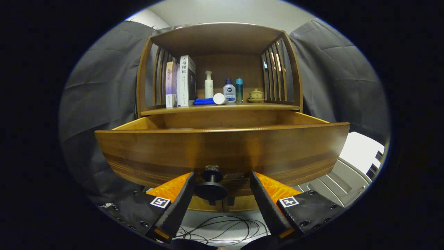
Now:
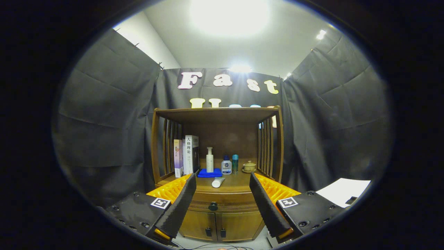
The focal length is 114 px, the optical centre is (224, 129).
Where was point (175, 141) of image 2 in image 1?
[168, 63]
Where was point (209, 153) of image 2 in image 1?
[208, 78]
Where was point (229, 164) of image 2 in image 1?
[233, 88]
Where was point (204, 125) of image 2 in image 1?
[202, 56]
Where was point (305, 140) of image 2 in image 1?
[310, 87]
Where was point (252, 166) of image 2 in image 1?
[259, 93]
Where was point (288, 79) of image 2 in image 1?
[289, 35]
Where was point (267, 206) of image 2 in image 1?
on the gripper
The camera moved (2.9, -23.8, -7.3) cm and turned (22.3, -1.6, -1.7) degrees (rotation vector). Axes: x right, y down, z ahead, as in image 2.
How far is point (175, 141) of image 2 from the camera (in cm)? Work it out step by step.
Match in image 1: (168, 63)
Lens distortion: too large to triangulate
Estimated depth ≈ 55.7 cm
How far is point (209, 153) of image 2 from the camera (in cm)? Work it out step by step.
Match in image 1: (208, 78)
Lens distortion: too large to triangulate
Estimated depth ≈ 66.8 cm
